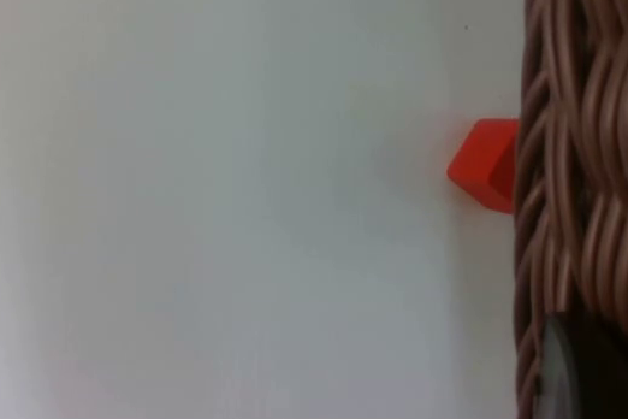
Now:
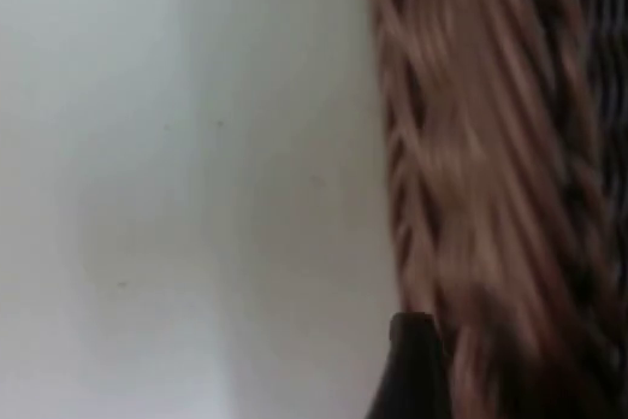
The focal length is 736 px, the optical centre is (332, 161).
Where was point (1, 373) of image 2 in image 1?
out of view
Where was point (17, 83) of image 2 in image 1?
out of view
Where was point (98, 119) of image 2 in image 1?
out of view
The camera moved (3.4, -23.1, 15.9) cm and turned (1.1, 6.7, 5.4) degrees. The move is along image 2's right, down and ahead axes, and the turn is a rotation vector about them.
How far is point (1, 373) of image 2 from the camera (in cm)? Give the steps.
In image 1: out of view, so can't triangulate
Depth by eye ≈ 14.5 cm
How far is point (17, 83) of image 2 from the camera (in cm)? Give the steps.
In image 1: out of view, so can't triangulate
Depth by eye ≈ 14.7 cm
